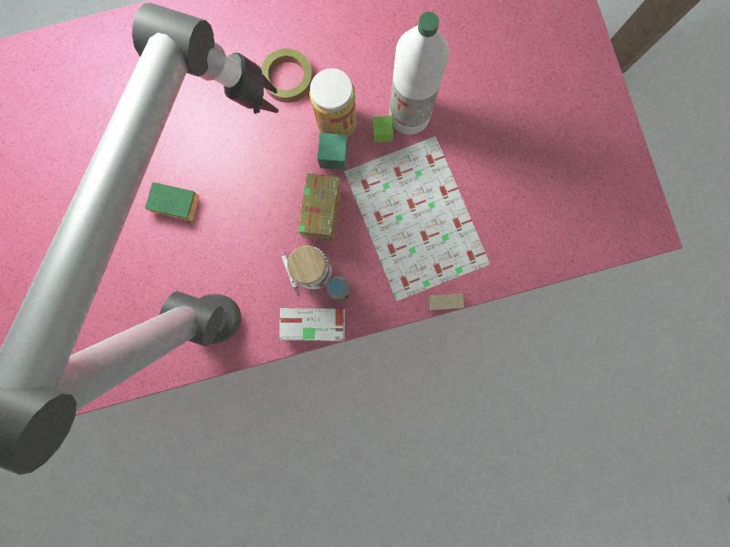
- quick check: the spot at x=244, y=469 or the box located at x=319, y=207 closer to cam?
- The box located at x=319, y=207
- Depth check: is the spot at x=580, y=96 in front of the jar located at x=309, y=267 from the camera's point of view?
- No
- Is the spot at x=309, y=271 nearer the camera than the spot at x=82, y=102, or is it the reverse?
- The spot at x=309, y=271
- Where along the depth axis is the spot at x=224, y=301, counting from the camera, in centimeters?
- 90.7 cm
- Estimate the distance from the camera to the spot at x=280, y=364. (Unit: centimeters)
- 173.5 cm
